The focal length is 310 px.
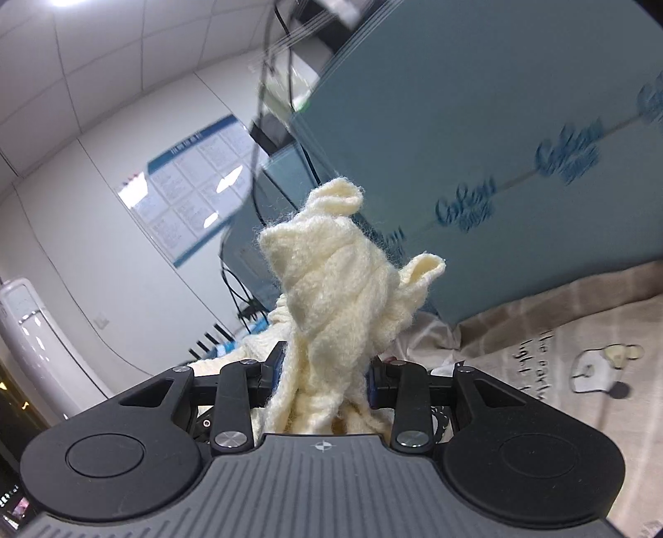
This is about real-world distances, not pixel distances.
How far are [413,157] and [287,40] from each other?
20.6 centimetres

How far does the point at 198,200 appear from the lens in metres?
2.084

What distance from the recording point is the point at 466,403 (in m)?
0.067

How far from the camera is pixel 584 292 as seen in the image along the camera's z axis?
0.170 m

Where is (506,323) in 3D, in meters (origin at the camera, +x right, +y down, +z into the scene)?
(0.159, 0.040, 0.228)

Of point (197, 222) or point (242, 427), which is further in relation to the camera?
point (197, 222)

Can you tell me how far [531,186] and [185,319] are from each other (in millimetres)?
2131

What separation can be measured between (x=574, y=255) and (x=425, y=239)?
12.7cm

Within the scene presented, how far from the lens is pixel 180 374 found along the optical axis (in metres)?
0.084

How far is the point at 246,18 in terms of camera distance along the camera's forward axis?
2036 millimetres

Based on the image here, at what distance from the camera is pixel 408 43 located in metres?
0.154

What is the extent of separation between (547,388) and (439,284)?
0.447 feet

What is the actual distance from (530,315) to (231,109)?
2754mm

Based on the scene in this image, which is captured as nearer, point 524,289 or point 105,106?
point 524,289

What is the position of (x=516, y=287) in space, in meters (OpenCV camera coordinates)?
(0.163, 0.010, 0.218)

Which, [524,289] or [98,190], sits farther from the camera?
[98,190]

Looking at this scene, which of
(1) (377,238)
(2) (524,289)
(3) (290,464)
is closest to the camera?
(3) (290,464)

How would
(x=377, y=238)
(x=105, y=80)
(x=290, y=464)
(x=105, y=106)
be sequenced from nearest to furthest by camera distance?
(x=290, y=464), (x=377, y=238), (x=105, y=80), (x=105, y=106)

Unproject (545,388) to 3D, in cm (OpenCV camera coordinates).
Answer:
(15.6, 7.8, 16.2)

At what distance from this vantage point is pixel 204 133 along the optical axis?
86.21 inches

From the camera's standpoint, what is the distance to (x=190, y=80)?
2.254m

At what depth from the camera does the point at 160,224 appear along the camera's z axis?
195.1 centimetres

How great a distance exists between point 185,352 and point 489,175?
84.02 inches
